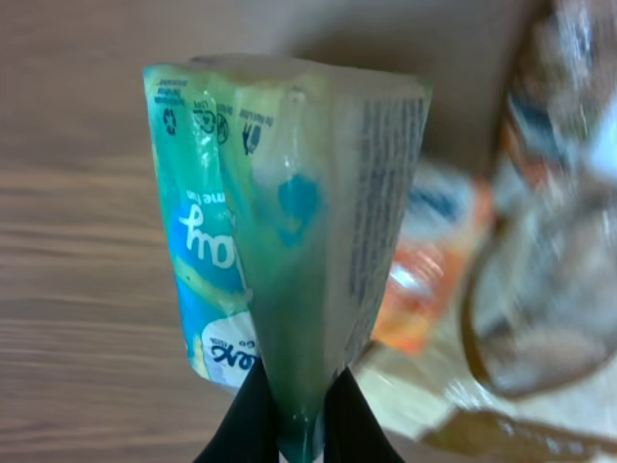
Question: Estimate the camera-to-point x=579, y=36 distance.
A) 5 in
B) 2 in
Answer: A

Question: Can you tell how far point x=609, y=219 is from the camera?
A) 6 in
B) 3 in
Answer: A

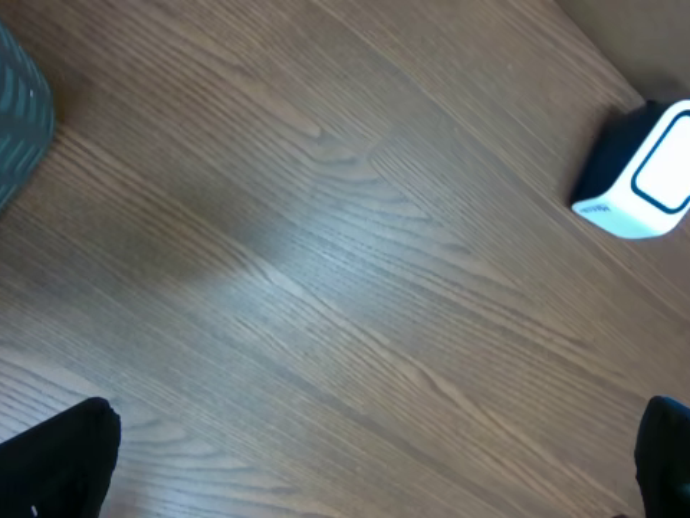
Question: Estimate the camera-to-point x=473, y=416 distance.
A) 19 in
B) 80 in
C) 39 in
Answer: A

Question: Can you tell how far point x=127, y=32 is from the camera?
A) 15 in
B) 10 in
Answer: A

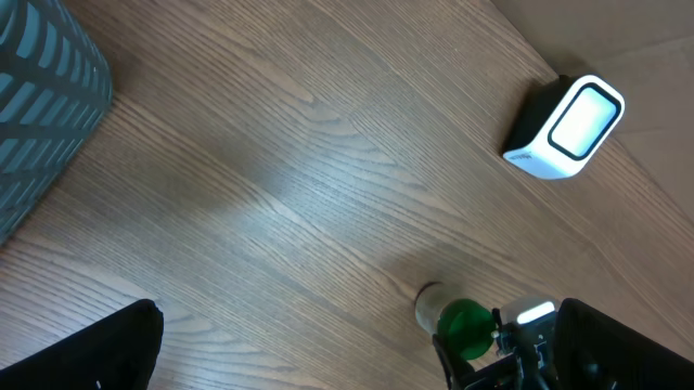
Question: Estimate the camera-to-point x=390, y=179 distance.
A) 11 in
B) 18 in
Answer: B

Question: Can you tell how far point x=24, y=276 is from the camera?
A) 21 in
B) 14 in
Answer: B

